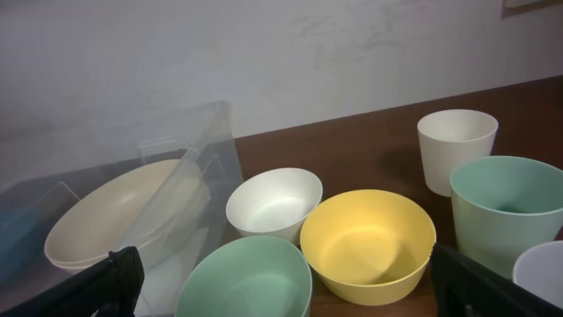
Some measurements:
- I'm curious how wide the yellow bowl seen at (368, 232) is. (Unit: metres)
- The physical width of the yellow bowl seen at (368, 232) comes out to 0.117 metres.
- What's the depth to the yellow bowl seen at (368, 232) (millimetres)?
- The camera sees the yellow bowl seen at (368, 232) at a depth of 317 millimetres.
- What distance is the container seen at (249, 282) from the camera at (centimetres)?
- Measured from the camera, the container seen at (249, 282) is 29.6 centimetres away.
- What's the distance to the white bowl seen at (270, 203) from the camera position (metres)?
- In camera coordinates, the white bowl seen at (270, 203) has a depth of 0.402 metres.
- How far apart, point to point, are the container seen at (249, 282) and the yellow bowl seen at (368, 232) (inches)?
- A string stretched from the container seen at (249, 282) to the yellow bowl seen at (368, 232) would measure 5.5 inches.
